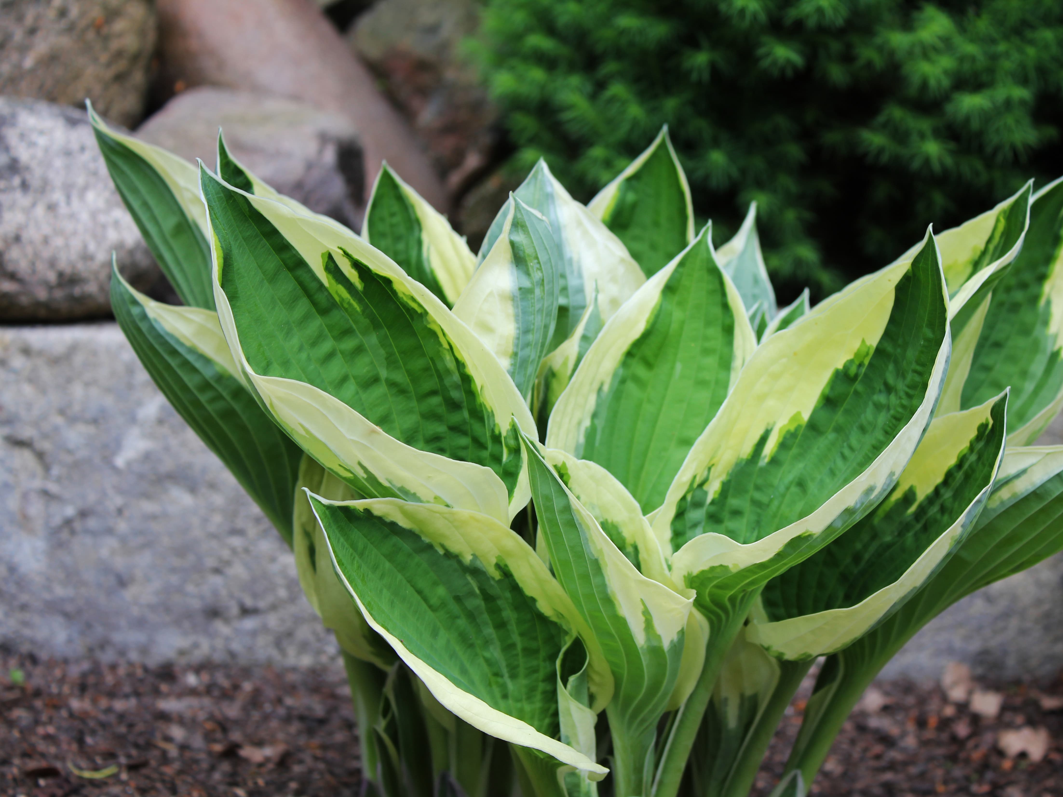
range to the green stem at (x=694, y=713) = 57.0cm
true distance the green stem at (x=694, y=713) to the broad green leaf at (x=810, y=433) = 14.4cm
